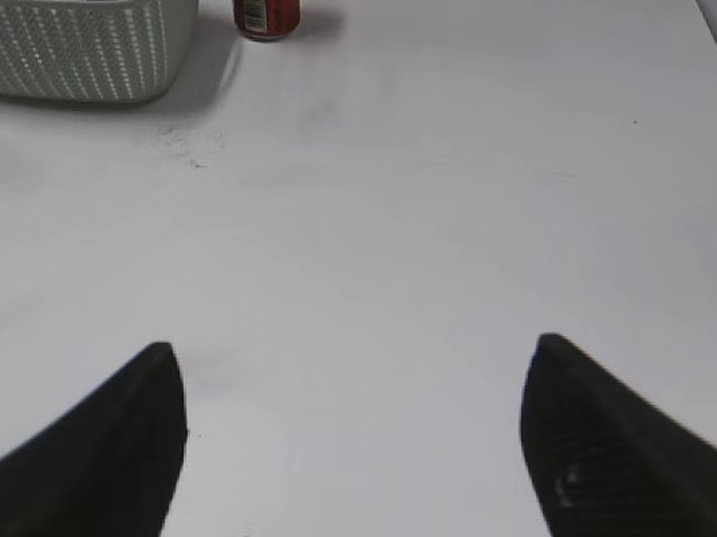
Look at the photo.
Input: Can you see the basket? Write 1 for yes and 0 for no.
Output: 1
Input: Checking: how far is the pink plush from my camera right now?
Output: There isn't a pink plush in this view.
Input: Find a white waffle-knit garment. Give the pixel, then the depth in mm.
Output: I can't spot any white waffle-knit garment.
